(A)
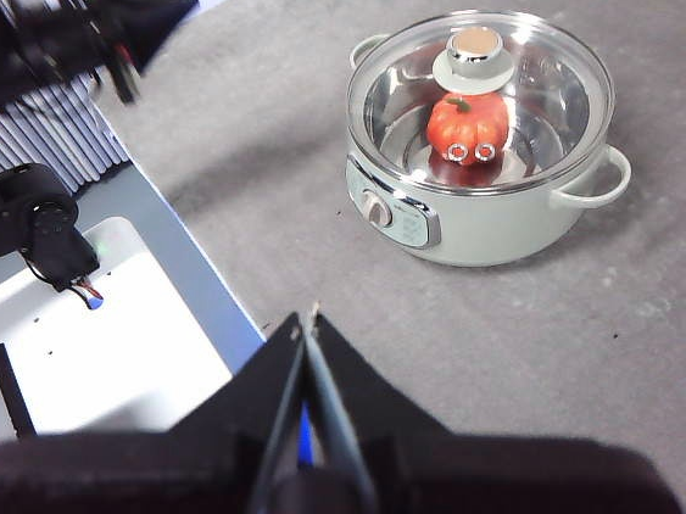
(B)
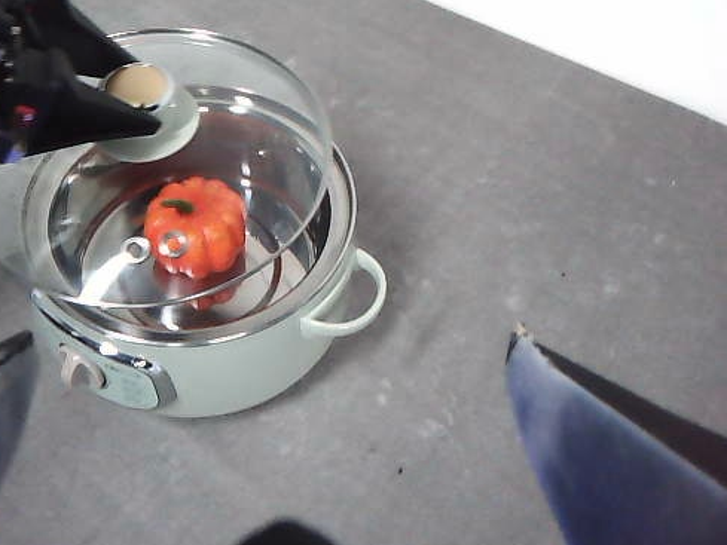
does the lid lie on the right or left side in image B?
left
